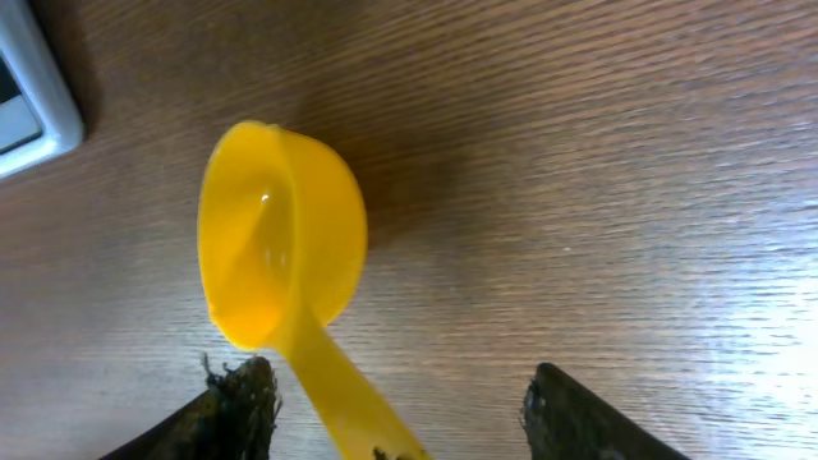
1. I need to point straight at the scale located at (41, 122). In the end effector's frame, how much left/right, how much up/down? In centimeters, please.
left by 15.0 centimeters / up by 4.1 centimeters
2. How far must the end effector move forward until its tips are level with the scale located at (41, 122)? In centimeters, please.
9.9 centimeters
